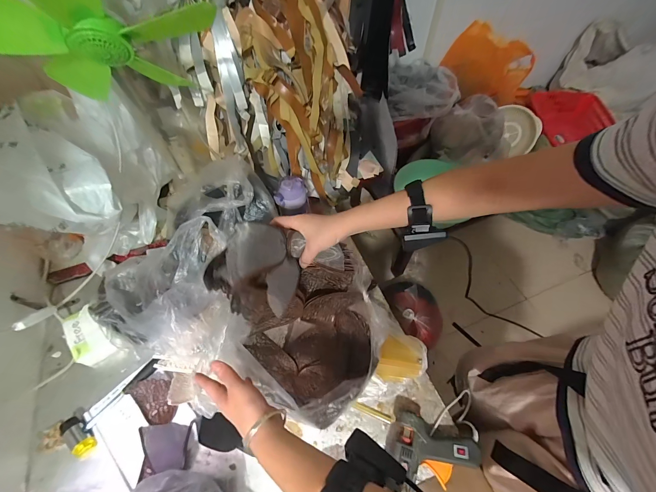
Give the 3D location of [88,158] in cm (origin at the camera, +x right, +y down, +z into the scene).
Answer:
(-49.6, -18.2, 58.6)

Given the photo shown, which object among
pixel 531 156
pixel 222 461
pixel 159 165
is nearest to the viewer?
pixel 531 156

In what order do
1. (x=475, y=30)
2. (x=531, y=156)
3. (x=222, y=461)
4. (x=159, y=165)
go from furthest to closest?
(x=475, y=30)
(x=159, y=165)
(x=222, y=461)
(x=531, y=156)

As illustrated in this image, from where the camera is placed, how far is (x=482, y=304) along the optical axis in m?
1.522

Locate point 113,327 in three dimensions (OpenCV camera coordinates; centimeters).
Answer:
(-45.3, 17.3, 59.6)

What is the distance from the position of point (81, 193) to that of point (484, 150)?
47.58 inches

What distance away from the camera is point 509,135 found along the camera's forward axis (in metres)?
1.211

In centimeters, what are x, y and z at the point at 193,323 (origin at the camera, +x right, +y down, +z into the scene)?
(-28.6, 16.5, 60.0)

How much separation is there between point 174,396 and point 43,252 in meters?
0.499

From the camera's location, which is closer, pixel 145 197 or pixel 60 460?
pixel 60 460

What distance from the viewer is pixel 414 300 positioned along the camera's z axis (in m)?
1.261

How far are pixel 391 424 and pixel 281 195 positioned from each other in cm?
53.9

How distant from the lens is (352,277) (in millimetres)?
512

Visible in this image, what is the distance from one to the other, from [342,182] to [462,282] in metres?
0.957

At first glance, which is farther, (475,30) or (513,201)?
(475,30)

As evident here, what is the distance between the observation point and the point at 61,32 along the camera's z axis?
34.7cm

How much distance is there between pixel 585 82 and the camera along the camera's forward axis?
1.356m

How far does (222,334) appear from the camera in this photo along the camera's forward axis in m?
0.480

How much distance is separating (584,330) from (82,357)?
201.0 cm

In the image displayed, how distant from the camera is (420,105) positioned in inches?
42.76

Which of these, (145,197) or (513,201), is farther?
(145,197)

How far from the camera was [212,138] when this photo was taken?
0.698m

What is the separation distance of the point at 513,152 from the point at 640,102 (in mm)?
746
